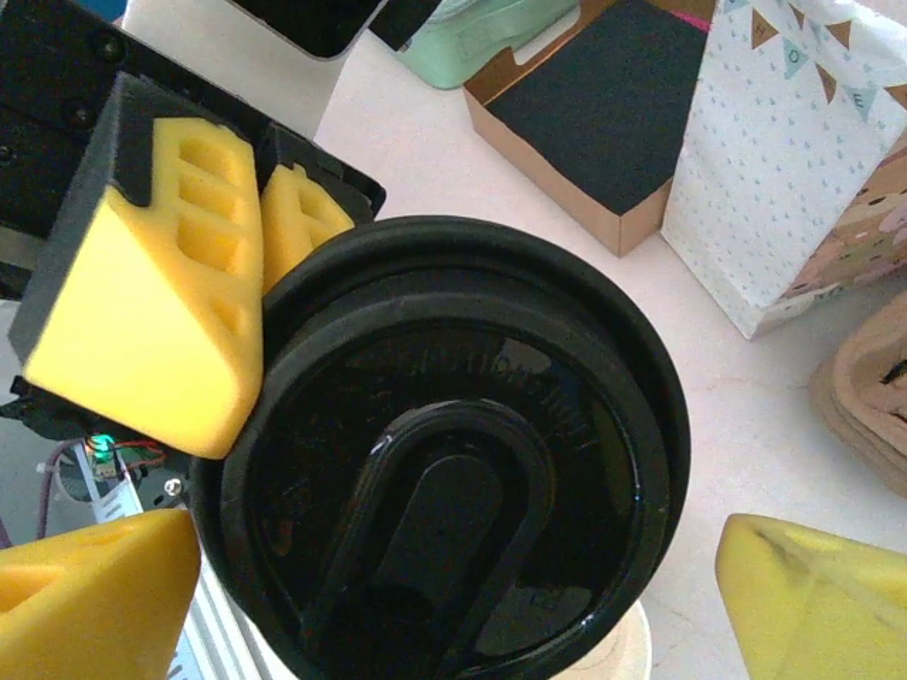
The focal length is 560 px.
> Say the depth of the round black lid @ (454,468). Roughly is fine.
About 3 in.
